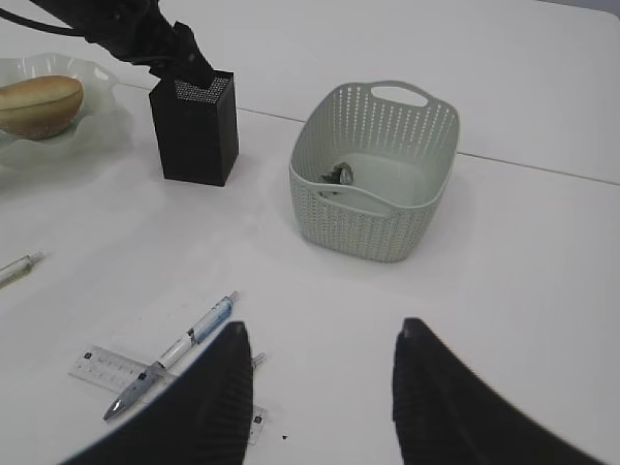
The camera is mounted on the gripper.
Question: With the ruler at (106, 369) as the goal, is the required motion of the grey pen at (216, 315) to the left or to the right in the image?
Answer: Left.

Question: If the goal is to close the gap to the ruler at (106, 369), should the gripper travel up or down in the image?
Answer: Down.

